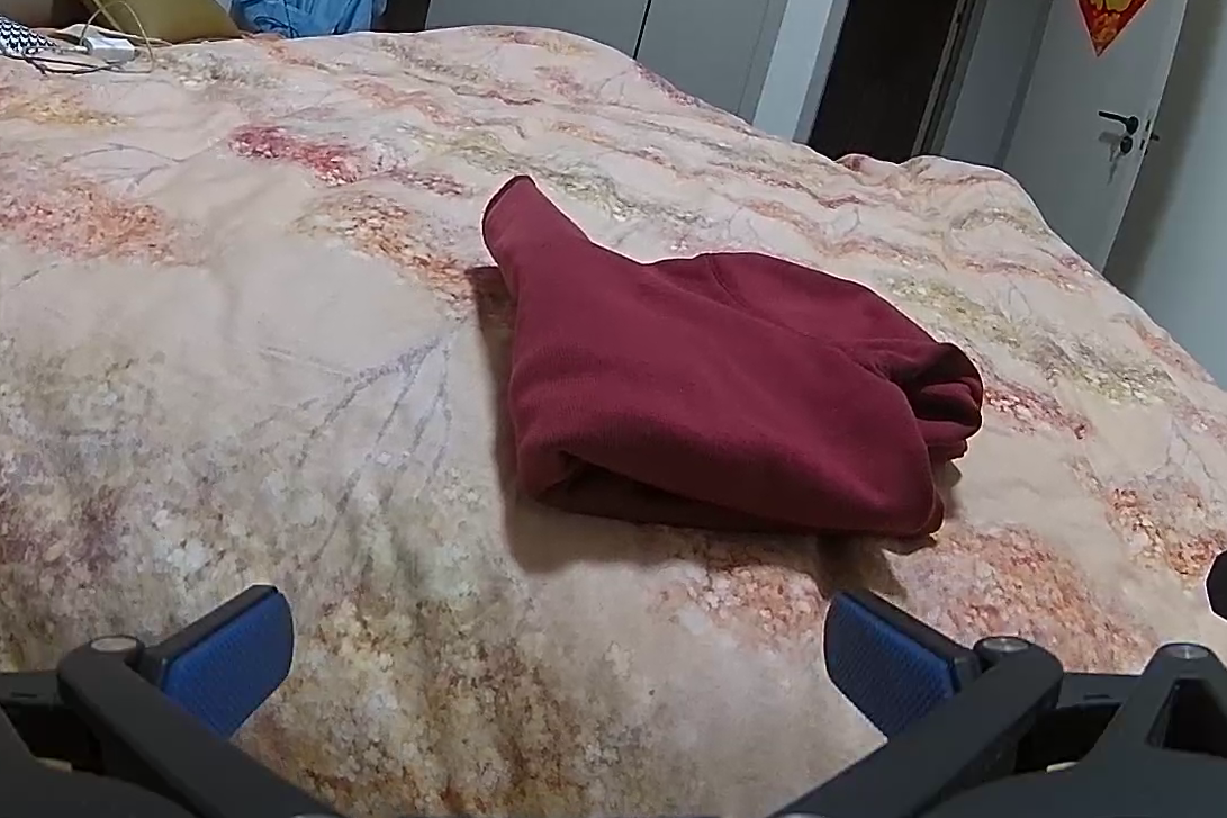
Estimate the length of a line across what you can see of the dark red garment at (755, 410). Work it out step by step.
True size ≈ 19.1 cm
Edges: (515, 333), (932, 467)
Size in the image = √((932 - 515)² + (467 - 333)²) = 438 px
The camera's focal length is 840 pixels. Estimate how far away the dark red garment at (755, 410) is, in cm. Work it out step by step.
Depth = focal length · true size / size in the image = 840 · 19.1 / 438 = 36.6 cm
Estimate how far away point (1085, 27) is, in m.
2.281
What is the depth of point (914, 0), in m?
3.943
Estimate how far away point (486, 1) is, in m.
2.937
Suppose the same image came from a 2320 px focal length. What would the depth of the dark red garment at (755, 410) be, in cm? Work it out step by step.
Depth = focal length · true size / size in the image = 2320 · 19.1 / 438 = 101.2 cm
